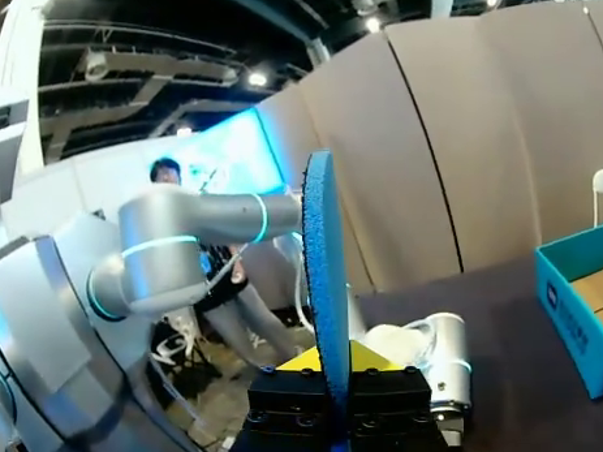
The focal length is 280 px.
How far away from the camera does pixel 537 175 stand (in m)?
1.238

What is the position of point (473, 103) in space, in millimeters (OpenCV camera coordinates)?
(955, -731, 1238)

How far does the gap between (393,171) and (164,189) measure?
143.8 centimetres

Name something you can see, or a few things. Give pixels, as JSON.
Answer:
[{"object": "insole", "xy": [323, 258]}]

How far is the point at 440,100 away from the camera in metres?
1.273

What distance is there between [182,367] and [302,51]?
5721 millimetres

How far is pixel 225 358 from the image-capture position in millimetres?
2324

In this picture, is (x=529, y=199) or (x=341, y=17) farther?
(x=341, y=17)

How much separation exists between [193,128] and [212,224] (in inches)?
221.49

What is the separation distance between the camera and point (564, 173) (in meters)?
1.083

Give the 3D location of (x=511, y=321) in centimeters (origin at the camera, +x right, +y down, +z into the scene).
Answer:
(49.2, 22.5, 48.2)

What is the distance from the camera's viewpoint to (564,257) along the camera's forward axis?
44.1cm

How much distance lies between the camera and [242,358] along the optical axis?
1671 mm

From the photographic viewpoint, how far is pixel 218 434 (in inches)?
54.86

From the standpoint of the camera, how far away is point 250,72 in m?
4.848

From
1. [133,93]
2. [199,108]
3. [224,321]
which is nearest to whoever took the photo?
[224,321]

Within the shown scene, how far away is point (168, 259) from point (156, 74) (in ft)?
15.538

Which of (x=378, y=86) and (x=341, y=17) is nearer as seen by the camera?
(x=378, y=86)
